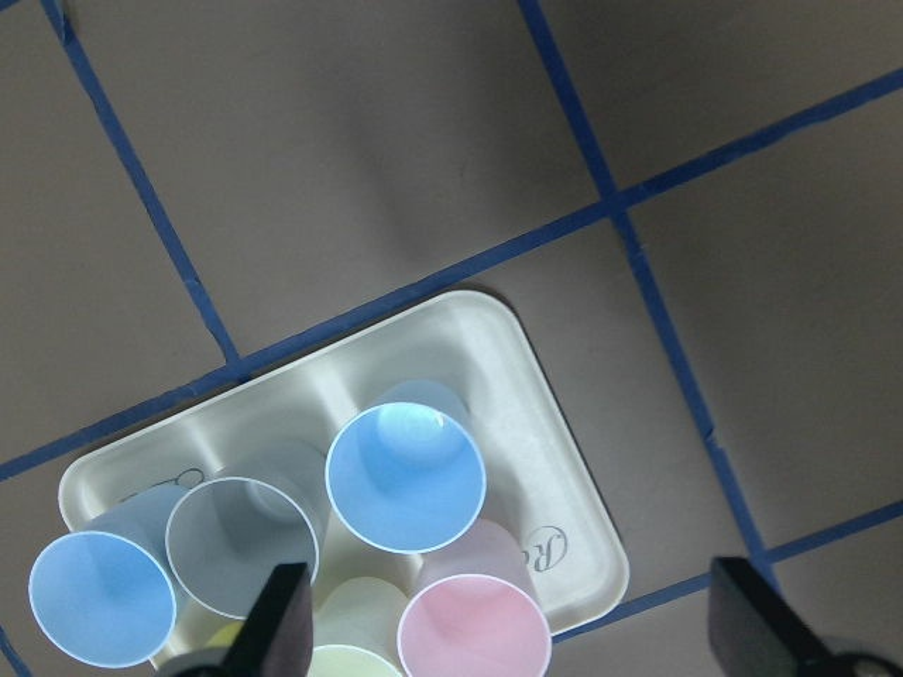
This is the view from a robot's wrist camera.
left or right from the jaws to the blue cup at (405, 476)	Left
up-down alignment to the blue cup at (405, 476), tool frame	Down 4.6 centimeters
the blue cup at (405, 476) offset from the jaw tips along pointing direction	21.8 centimeters
